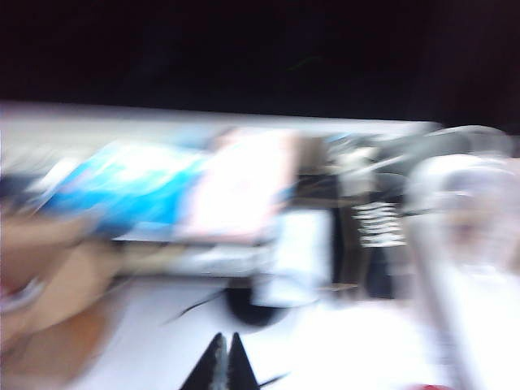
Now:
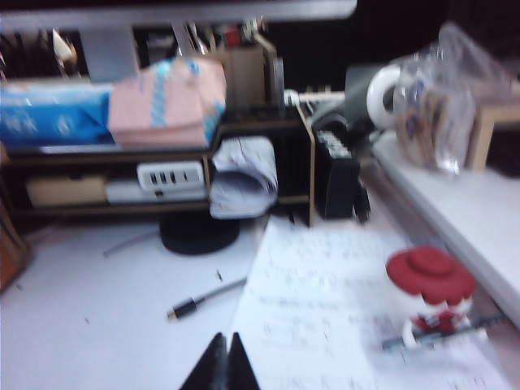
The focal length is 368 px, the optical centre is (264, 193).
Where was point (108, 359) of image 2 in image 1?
out of view
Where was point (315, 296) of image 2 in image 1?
out of view
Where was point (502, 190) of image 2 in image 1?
out of view
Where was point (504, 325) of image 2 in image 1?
out of view
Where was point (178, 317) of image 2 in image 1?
out of view
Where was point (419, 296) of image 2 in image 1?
out of view
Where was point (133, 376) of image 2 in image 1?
out of view
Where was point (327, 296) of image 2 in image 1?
out of view
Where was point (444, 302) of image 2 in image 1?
out of view
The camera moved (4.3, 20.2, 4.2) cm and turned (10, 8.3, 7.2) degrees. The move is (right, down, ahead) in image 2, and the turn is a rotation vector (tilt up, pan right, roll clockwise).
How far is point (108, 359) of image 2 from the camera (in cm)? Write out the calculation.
Same point in image 1: out of view, so can't triangulate
Estimated depth: about 30.6 cm
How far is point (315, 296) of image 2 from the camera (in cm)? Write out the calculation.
Same point in image 1: out of view, so can't triangulate
Estimated depth: about 36.3 cm
